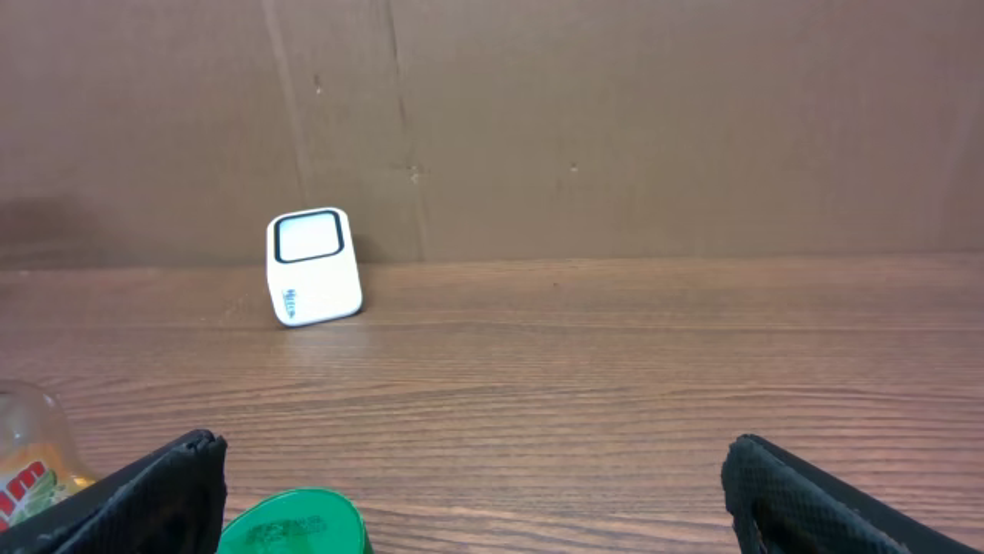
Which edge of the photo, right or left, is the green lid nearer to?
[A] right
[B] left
B
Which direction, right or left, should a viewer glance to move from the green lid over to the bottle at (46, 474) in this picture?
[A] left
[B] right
A
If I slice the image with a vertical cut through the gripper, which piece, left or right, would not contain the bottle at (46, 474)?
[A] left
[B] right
B
